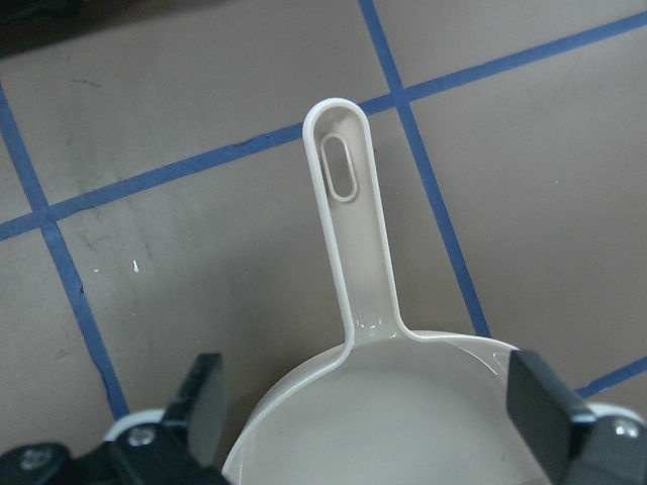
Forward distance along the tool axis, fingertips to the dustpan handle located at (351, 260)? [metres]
Around 0.158 metres forward.

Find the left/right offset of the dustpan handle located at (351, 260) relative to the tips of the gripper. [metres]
Approximately 0.002 metres to the left.

